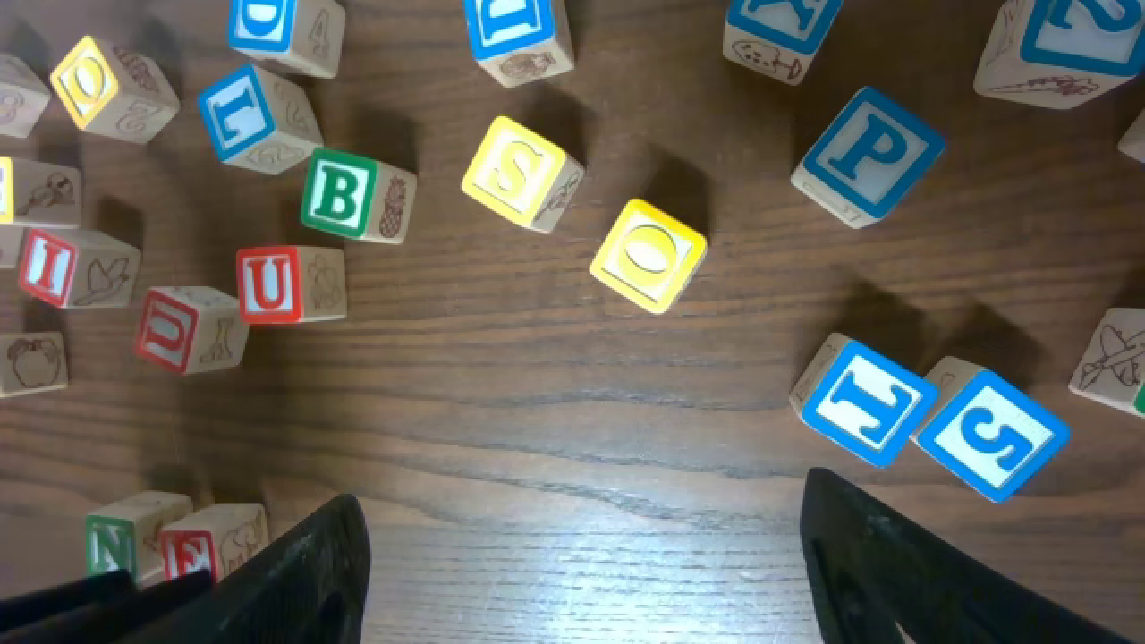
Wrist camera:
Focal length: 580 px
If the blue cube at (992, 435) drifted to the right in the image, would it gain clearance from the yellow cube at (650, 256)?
yes
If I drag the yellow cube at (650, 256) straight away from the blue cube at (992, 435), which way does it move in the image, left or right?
left
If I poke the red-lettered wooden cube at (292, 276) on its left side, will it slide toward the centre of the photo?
yes
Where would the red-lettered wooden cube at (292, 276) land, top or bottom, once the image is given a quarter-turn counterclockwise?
bottom
